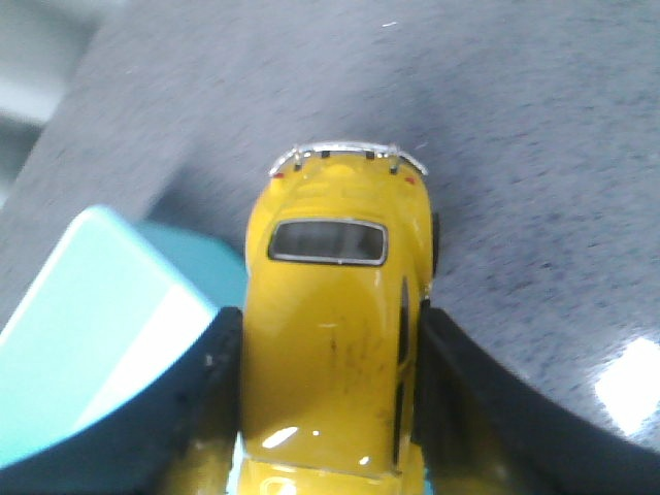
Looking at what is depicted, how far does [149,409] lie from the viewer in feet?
0.235

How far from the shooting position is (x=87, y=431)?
0.067 metres

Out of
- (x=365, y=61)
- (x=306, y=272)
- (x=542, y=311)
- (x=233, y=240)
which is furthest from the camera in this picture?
(x=233, y=240)

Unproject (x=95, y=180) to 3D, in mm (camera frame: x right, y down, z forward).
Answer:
(-177, -35, 385)

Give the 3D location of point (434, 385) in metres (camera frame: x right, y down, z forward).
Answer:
(0.016, 0.025, 0.079)

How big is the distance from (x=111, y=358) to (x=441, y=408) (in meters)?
0.323

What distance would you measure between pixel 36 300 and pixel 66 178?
0.528 feet

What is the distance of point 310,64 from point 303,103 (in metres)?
0.026

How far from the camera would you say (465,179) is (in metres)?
0.291

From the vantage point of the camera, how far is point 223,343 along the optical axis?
0.311ft

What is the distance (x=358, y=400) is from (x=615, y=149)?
0.234 m

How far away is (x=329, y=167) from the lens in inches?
4.99

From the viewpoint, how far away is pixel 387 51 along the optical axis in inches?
12.30

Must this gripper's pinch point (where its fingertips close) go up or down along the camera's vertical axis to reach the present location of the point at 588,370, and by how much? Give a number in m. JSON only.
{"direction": "down", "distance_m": 0.040}

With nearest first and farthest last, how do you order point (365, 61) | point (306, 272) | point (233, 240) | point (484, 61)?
point (306, 272) < point (484, 61) < point (365, 61) < point (233, 240)

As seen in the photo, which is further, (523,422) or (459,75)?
(459,75)

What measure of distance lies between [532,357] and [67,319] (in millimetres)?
256

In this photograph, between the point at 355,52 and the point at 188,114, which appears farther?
the point at 188,114

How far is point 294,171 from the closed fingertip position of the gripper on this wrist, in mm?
50

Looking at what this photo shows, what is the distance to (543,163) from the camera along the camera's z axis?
27.7 centimetres

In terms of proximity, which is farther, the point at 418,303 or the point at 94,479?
the point at 418,303

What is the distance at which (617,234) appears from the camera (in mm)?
262

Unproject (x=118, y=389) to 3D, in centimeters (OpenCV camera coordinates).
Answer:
(-14.6, 11.1, 35.2)

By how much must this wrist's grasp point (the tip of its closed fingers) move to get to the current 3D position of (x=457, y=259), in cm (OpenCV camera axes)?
(7.2, -1.5, 17.3)

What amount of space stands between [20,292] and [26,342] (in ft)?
0.483

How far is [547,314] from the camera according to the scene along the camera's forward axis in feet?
0.888

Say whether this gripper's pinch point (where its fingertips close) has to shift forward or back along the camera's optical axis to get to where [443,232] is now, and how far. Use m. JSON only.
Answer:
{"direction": "forward", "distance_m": 0.176}
